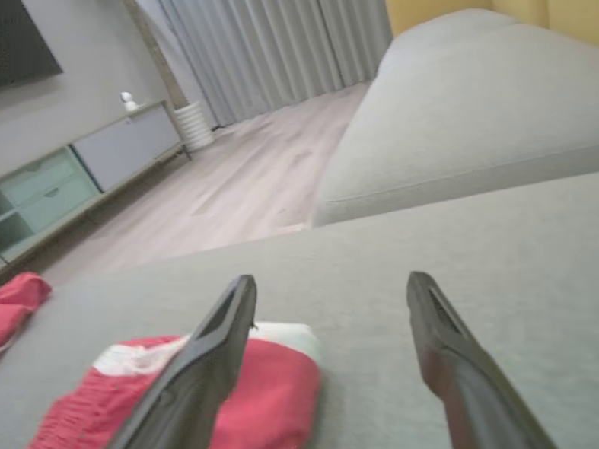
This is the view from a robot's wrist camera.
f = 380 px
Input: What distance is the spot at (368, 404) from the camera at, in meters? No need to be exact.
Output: 0.18 meters
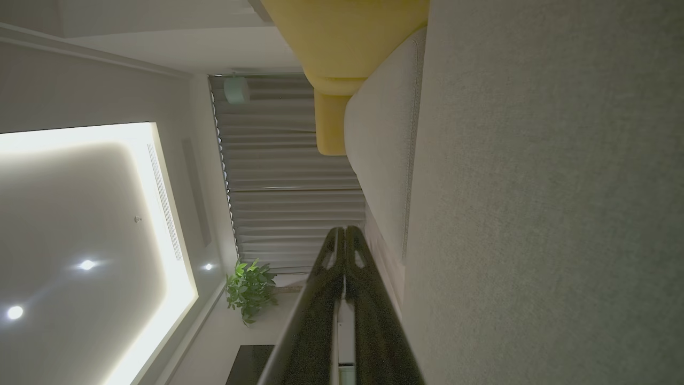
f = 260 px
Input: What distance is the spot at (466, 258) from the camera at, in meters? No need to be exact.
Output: 0.23 meters
